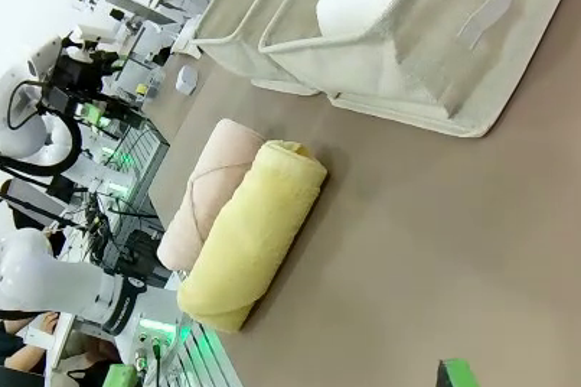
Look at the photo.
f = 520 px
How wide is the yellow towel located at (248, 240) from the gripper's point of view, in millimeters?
87 mm
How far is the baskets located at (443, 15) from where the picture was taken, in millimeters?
342 mm
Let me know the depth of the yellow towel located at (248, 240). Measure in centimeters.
54.2 cm
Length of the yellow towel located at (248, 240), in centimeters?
22.7 cm
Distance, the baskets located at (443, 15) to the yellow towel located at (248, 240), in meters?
0.300 m
